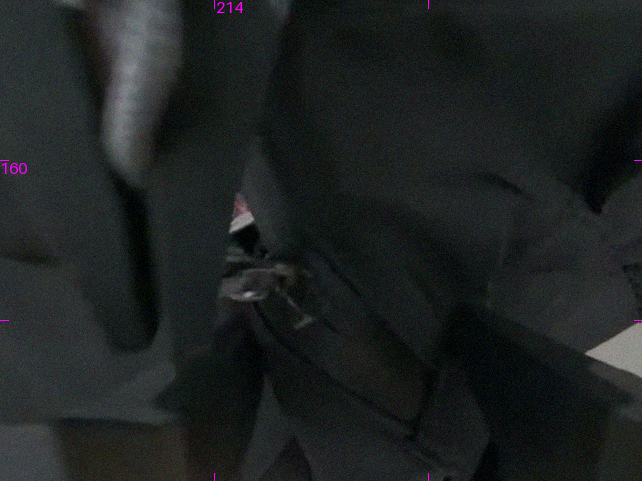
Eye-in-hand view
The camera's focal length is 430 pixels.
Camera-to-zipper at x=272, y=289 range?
0.092 m

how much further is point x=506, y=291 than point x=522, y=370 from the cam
0.033 m

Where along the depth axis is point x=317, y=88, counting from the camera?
0.088 m

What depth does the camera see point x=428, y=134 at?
0.097 m

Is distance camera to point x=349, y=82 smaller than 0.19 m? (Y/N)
Y

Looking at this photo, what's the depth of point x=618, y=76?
0.101 m

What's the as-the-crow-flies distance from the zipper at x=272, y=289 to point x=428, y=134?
0.048 m

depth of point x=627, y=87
0.103 m

